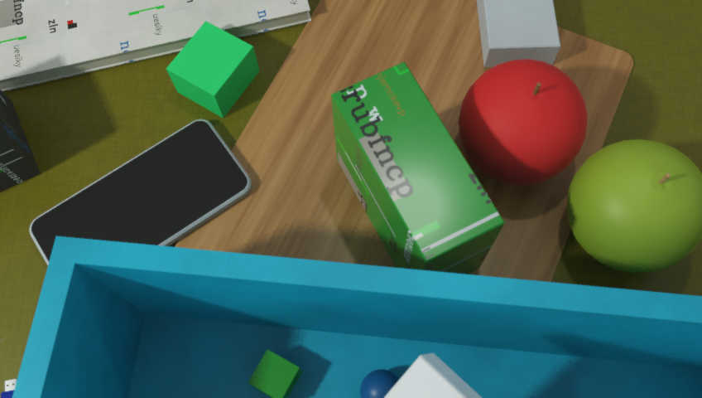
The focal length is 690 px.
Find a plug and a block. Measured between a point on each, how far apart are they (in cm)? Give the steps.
Plug: at (9, 388), depth ≈ 42.9 cm
Block: at (275, 376), depth ≈ 40.8 cm
Offset in the image plane ≈ 16.9 cm
Depth offset = 42.9 − 40.8 = 2.1 cm
Straight-line distance = √(offset in the image plane² + depth offset²) = √(16.9² + 2.1²) = 17.0 cm
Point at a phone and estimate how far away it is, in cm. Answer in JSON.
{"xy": [151, 194], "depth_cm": 46.9}
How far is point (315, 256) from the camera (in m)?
0.46
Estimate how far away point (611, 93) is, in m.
0.50
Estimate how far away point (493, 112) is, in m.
0.42
